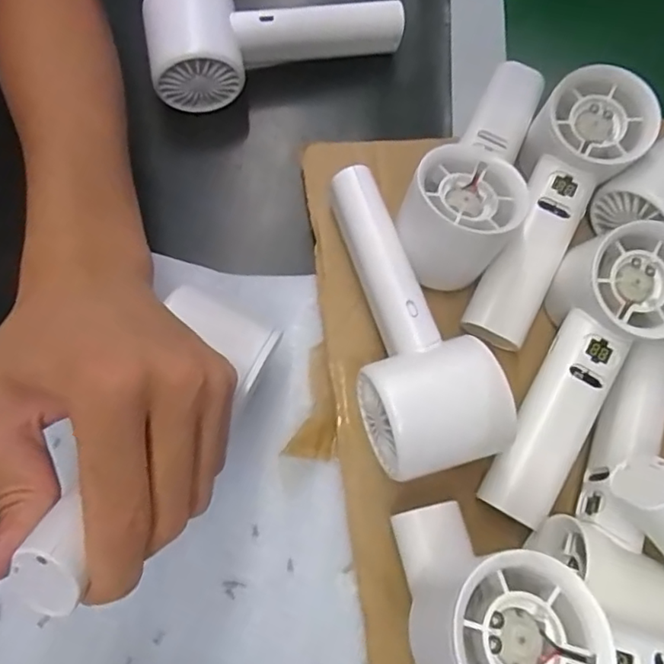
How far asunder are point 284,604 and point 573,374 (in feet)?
0.594

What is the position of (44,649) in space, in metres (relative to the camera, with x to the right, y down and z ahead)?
(-0.139, 0.153, 0.278)

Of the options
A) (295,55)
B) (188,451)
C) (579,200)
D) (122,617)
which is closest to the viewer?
(188,451)

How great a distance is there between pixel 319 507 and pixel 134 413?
146 millimetres

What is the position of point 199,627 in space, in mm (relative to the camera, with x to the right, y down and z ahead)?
(-65, 143, 284)

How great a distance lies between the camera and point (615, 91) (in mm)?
313

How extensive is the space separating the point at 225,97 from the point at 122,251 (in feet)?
0.515

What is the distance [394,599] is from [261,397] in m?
0.119

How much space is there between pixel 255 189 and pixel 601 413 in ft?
0.761

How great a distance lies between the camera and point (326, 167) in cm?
33.4

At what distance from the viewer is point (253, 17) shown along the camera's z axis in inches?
13.16

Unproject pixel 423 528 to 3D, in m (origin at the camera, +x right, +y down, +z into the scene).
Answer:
(0.042, 0.091, 0.273)

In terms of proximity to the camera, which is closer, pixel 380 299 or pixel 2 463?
pixel 2 463

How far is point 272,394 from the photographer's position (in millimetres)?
315

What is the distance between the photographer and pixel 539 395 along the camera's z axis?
28.9cm

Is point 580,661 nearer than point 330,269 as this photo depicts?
Yes

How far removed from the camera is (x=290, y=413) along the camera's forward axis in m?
0.309

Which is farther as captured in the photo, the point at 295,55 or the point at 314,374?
the point at 295,55

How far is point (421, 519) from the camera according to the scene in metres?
0.273

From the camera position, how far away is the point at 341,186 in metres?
0.307

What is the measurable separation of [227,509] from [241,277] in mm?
126

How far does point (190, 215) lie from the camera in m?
0.353

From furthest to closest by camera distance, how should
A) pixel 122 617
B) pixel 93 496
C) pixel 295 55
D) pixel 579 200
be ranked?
1. pixel 295 55
2. pixel 579 200
3. pixel 122 617
4. pixel 93 496
